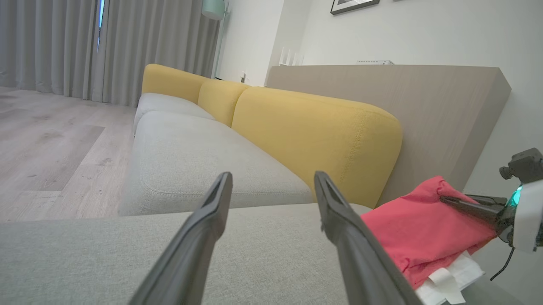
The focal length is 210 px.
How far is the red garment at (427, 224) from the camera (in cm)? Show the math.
True span ≈ 12.2 cm
Endpoints: (408, 193), (451, 262)
Span in the image = √((451 − 408)² + (262 − 193)²) = 81 px
Depth = focal length × true span / span in the image = 210 × 12.2 / 81 = 31.6 cm
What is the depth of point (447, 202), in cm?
33.0
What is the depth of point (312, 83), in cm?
134.5
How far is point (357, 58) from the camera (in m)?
1.37
